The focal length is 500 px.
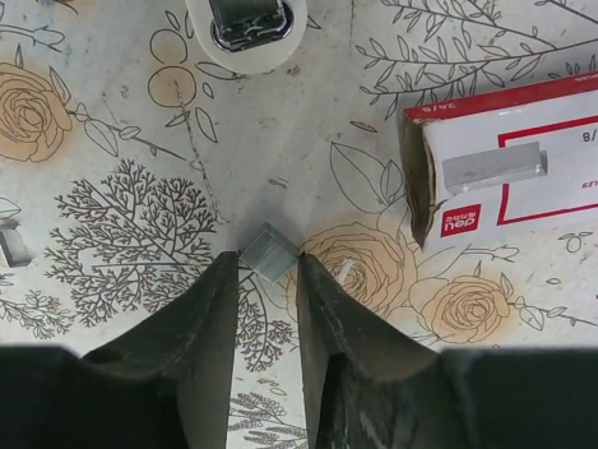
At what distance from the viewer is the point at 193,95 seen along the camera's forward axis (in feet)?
0.42

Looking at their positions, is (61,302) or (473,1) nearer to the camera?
(473,1)

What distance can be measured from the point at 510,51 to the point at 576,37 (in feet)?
0.06

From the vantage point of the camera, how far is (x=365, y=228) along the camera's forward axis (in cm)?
15.0

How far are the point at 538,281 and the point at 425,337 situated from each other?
0.04 metres

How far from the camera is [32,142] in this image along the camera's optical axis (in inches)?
5.17

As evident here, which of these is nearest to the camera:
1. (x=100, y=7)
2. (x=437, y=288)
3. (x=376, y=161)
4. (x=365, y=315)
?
(x=365, y=315)

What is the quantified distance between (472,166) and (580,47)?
4.6 centimetres

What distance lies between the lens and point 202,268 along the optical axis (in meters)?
0.15

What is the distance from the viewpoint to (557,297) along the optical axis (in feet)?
0.55

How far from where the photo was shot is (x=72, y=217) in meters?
0.14

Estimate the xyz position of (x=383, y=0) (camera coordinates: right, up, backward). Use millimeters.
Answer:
(21, 56, -123)

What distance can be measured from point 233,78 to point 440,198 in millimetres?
60

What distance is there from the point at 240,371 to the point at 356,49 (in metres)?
0.11

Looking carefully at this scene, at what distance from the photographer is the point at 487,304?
0.543ft

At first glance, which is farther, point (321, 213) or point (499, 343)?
point (499, 343)

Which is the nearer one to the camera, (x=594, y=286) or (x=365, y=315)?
(x=365, y=315)

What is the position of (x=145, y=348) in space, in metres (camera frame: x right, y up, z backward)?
(-0.024, -0.020, -0.078)

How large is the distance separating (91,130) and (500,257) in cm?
12.6

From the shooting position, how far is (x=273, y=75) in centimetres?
12.9

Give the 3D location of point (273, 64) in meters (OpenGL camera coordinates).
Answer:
(-0.006, 0.039, -0.121)

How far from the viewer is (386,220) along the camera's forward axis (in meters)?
0.15

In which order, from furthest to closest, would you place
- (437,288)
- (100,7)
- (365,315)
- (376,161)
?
(437,288) > (376,161) > (100,7) > (365,315)
